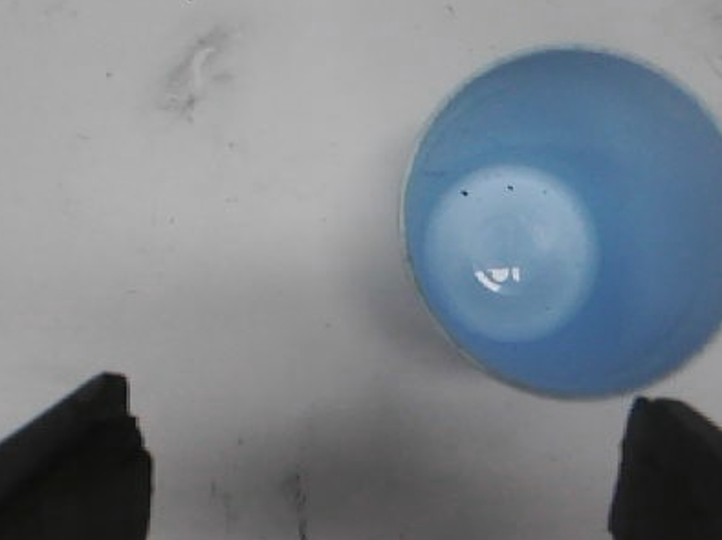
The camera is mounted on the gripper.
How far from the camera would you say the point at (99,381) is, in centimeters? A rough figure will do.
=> 11 cm
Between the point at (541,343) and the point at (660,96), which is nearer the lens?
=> The point at (660,96)
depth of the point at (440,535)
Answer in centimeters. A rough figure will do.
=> 26 cm
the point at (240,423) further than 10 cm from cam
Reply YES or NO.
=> YES
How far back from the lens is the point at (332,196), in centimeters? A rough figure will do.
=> 27 cm
